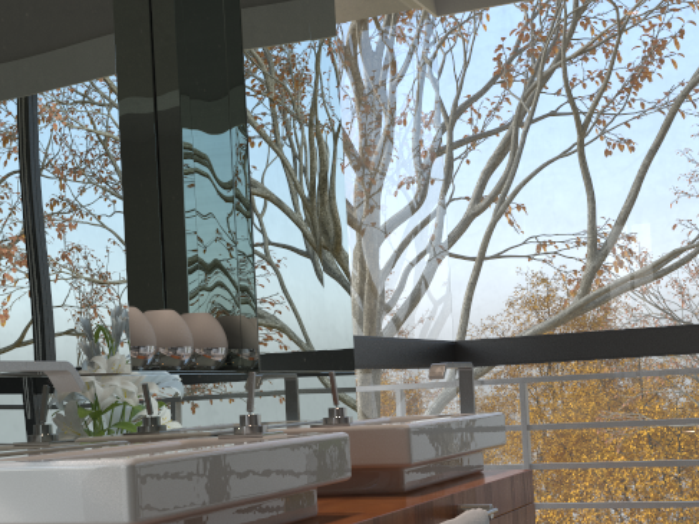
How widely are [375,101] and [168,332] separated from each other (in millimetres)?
13195

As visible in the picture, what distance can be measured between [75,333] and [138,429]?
0.93ft

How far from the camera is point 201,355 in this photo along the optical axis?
2742mm

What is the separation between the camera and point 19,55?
83.0 inches

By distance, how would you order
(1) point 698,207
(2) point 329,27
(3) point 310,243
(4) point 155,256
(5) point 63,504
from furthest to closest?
(1) point 698,207, (2) point 329,27, (3) point 310,243, (4) point 155,256, (5) point 63,504

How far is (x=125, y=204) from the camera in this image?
2825mm

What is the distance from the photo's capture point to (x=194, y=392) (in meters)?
2.59

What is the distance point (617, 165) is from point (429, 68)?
10.2m

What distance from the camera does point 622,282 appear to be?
16345 millimetres

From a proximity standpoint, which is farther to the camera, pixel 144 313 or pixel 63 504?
pixel 144 313

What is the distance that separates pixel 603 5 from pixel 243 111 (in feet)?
13.8

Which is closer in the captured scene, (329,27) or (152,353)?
(152,353)

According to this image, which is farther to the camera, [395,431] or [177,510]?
[395,431]

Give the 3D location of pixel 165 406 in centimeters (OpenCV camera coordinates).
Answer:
(-36, 28, 247)

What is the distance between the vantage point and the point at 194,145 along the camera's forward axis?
295 cm

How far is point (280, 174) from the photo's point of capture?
120 inches

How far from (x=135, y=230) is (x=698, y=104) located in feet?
13.4

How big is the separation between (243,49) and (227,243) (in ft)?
1.44

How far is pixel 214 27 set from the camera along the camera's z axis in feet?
9.67

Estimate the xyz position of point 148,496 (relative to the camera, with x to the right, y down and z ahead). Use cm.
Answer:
(-26, 30, 162)

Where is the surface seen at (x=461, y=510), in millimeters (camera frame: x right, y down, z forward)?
(231, 512, 2610)

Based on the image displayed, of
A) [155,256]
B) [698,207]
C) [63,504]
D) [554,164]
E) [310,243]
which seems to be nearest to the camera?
[63,504]

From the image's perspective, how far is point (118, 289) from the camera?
2.32 metres
